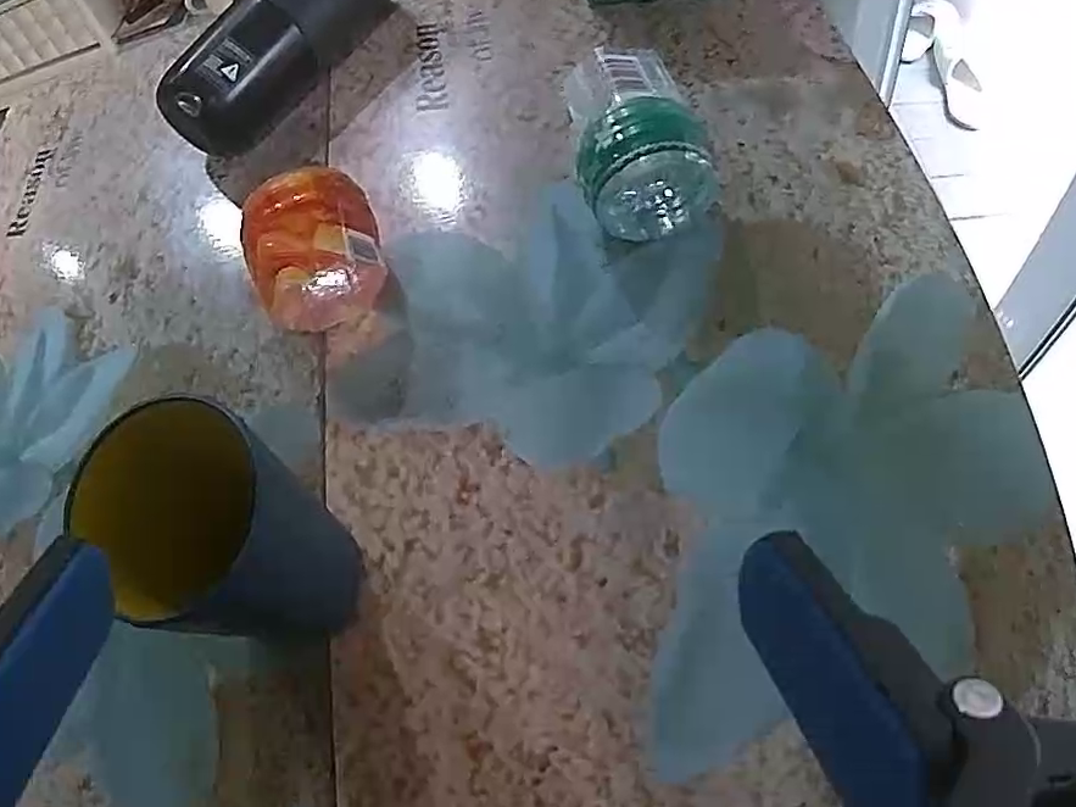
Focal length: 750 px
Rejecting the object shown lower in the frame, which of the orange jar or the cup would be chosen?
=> the orange jar
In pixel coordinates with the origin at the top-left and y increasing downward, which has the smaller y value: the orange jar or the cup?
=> the orange jar
